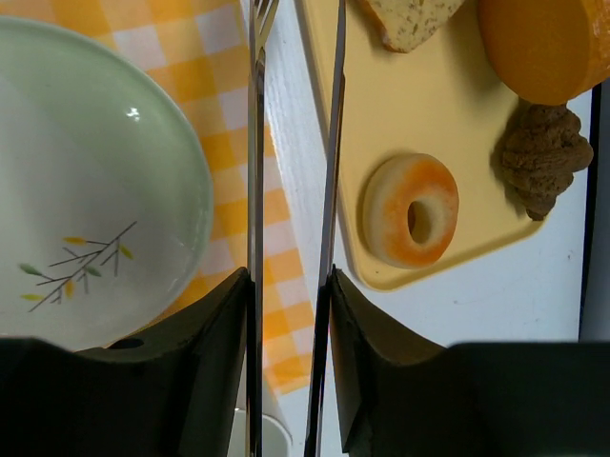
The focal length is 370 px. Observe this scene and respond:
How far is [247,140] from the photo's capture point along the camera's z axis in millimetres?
262

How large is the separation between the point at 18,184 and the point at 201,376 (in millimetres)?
227

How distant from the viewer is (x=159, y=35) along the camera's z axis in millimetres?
237

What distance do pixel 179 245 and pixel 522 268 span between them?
1.164 feet

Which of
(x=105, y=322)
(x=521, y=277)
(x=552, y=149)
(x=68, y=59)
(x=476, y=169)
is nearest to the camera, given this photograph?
(x=68, y=59)

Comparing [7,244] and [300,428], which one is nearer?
[7,244]

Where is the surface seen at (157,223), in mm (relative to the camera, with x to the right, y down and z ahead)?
(-104, -8, 263)

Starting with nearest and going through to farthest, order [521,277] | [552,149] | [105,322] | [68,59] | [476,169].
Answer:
[68,59], [105,322], [552,149], [476,169], [521,277]

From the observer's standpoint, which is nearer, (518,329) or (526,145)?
(526,145)

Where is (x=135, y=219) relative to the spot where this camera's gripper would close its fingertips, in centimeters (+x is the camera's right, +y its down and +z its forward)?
(-11.1, -2.7, 10.8)

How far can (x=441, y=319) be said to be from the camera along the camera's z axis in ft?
1.267

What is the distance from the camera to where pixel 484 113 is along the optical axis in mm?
331

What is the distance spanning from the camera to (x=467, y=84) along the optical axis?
318 mm

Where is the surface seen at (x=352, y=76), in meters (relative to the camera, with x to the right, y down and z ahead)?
(0.036, -0.121, 0.285)

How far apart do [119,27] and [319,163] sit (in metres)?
0.161

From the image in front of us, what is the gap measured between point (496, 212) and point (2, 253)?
405 mm

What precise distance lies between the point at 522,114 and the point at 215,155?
0.283 m

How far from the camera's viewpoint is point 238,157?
26.5 cm

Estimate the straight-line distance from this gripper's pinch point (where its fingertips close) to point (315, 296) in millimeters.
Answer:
180

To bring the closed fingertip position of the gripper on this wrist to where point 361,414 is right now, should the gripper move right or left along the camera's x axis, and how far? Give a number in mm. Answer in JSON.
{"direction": "right", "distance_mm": 17}

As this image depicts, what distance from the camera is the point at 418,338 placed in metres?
0.080

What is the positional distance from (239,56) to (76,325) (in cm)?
21.9

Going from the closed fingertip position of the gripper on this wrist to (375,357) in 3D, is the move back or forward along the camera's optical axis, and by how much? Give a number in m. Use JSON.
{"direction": "back", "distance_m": 0.086}

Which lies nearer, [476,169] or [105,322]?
[105,322]

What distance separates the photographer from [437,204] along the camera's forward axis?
296 mm

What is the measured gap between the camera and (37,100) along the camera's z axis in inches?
8.75

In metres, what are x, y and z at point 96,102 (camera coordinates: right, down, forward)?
(-0.131, -0.083, 0.232)
